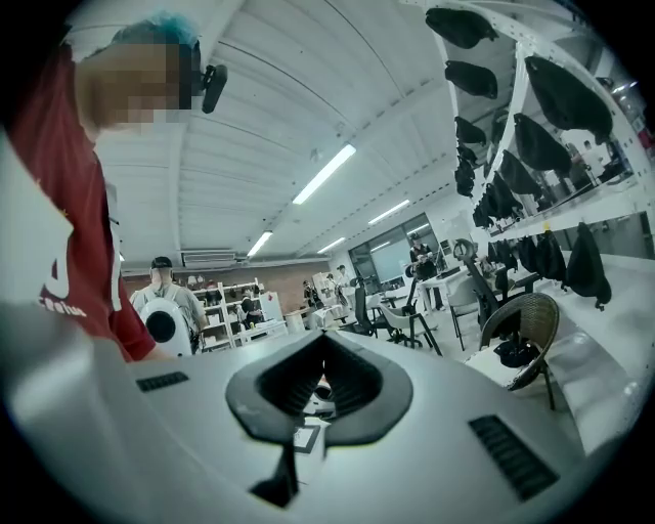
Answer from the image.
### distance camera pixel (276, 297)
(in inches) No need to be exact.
176 in

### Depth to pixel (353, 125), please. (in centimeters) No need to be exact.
163 cm

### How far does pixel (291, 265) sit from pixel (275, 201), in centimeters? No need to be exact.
296 cm

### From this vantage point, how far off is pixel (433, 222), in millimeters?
4097 mm

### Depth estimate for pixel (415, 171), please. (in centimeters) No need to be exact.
296 cm

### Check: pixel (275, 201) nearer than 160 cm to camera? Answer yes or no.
no

